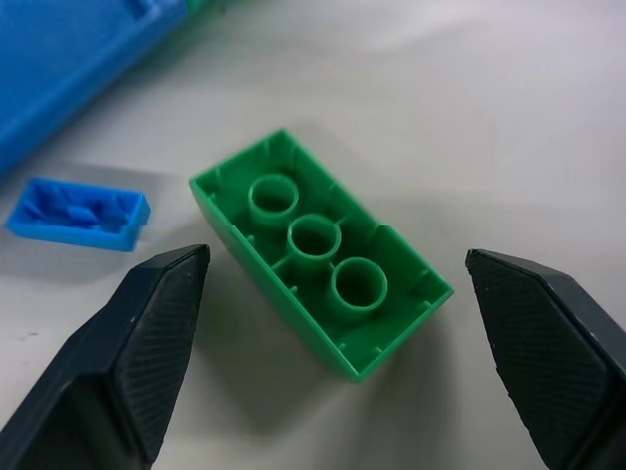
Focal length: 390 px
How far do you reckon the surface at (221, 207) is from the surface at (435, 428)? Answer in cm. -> ~8.0 centimetres.
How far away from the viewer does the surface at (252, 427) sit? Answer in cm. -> ~9.2 centimetres.
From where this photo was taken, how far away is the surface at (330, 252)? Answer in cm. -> ~9.7 centimetres.
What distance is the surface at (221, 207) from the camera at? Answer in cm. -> ~10.9 centimetres.
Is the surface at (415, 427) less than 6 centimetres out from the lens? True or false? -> False.
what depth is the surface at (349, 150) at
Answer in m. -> ~0.136 metres.
